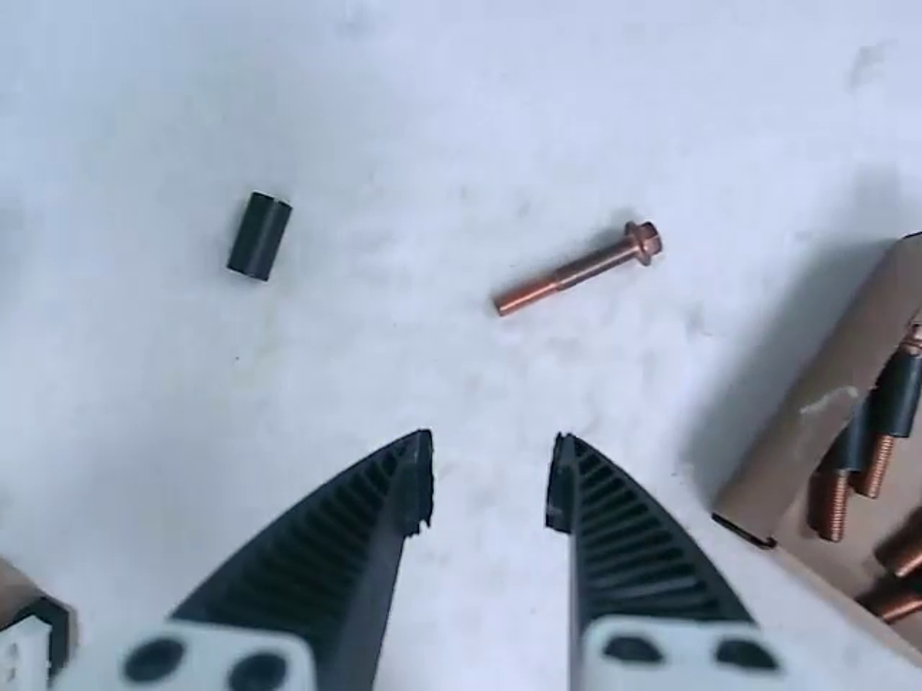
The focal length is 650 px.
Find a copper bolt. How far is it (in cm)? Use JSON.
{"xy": [576, 268], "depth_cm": 26.5}
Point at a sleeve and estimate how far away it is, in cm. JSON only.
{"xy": [261, 235], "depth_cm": 26.3}
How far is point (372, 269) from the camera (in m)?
0.28
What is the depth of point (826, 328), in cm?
27.5
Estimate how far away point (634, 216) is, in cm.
27.5
